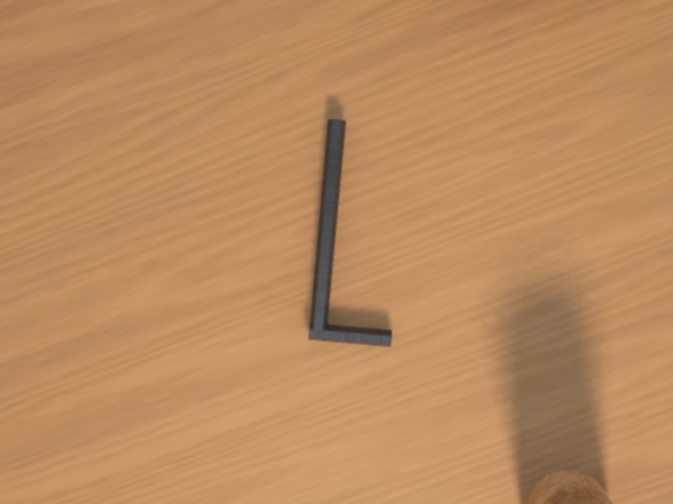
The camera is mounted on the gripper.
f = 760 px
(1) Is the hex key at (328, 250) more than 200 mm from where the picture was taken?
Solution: yep
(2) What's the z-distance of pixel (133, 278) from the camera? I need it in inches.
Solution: 11.3 in
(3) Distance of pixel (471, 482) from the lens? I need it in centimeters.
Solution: 29.8 cm
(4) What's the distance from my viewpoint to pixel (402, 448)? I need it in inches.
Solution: 11.7 in
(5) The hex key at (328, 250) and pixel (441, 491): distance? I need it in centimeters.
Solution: 10.8 cm
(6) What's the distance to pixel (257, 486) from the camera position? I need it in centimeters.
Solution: 30.0 cm
